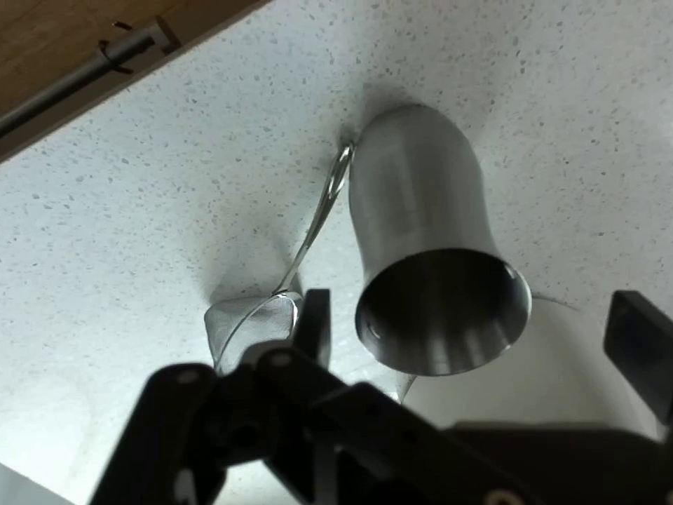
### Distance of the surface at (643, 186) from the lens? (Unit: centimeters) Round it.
37 cm, roughly.

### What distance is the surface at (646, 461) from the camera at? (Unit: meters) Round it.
Around 0.08 m.

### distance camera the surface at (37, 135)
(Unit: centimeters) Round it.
36 cm, roughly.

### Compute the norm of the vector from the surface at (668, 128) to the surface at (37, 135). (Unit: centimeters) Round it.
Somewhere around 43 cm.

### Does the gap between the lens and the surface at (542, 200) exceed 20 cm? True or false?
True.

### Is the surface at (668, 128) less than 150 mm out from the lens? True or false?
False.

